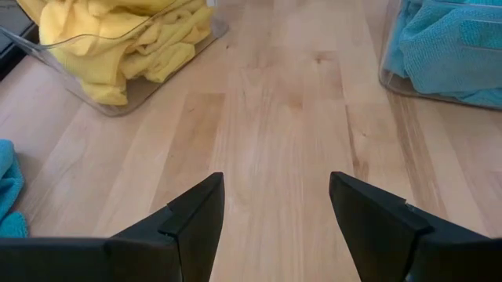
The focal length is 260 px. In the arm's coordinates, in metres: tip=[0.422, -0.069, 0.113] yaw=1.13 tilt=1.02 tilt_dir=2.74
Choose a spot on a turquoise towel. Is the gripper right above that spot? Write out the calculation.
Turquoise towel: pixel (12, 222)
Going straight down, the gripper lands at: (275, 257)
Gap right in the picture ~ -0.240 m
Gap up in the picture ~ 0.034 m
Picture right, in the arm's axes = (cos(yaw), sin(yaw)) = (cos(1.13), sin(1.13)) = (0.427, 0.904)
Picture up, in the arm's axes = (-sin(yaw), cos(yaw)) = (-0.904, 0.427)
Move = gap right * picture right + gap up * picture up = -0.240 * (0.427, 0.904) + 0.034 * (-0.904, 0.427) = (-0.133, -0.202) m
New position = tip + move = (0.422, -0.069) + (-0.133, -0.202) = (0.289, -0.271) m
Distance to move = sqrt((-0.133)**2 + (-0.202)**2) = 0.242 m
Lined up (within 0.02 m)? 0.242 >= 0.02, so no
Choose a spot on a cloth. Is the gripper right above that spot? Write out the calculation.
Cloth: pixel (445, 43)
Going straight down, the gripper lands at: (275, 257)
Gap right in the picture ~ 0.154 m
Gap up in the picture ~ 0.148 m
Picture right, in the arm's axes = (cos(yaw), sin(yaw)) = (cos(1.13), sin(1.13)) = (0.427, 0.904)
Picture up, in the arm's axes = (-sin(yaw), cos(yaw)) = (-0.904, 0.427)
Move = gap right * picture right + gap up * picture up = 0.154 * (0.427, 0.904) + 0.148 * (-0.904, 0.427) = (-0.068, 0.202) m
New position = tip + move = (0.422, -0.069) + (-0.068, 0.202) = (0.354, 0.133) m
Distance to move = sqrt((-0.068)**2 + 0.202**2) = 0.213 m
Lined up (within 0.02 m)? 0.213 >= 0.02, so no
